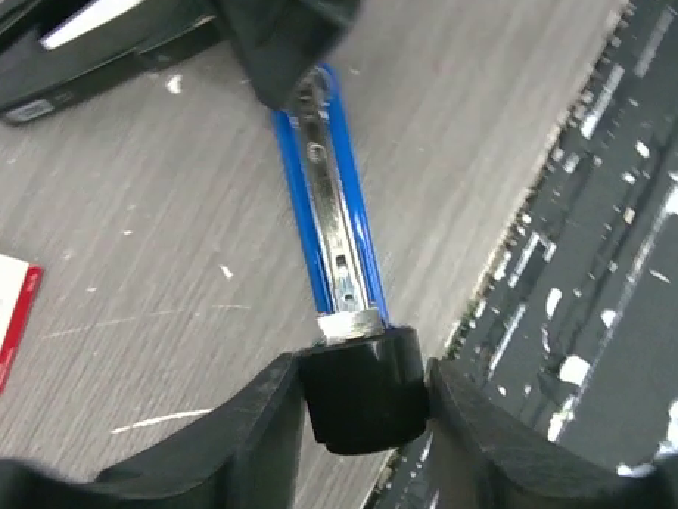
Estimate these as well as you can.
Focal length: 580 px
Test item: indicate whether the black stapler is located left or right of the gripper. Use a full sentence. In this image, the black stapler sits on the gripper's left.
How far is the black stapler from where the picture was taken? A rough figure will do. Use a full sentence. Looking through the camera, the black stapler is about 287 mm away.
